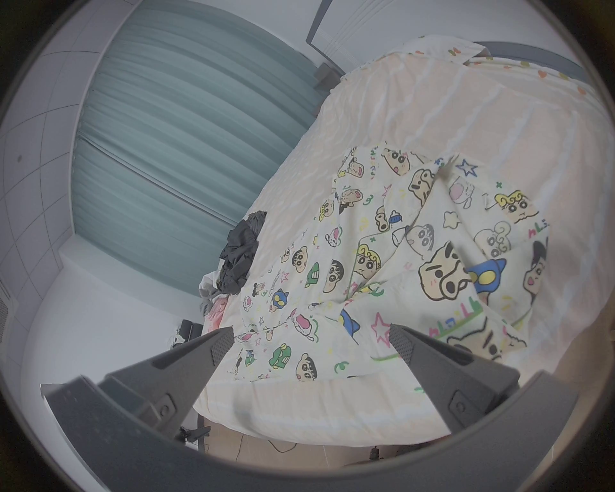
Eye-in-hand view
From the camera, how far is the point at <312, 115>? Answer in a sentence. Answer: The range from the camera to the point at <312, 115> is 1294 mm.
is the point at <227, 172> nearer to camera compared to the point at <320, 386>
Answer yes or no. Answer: no
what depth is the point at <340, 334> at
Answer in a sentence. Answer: The range from the camera to the point at <340, 334> is 182 mm.
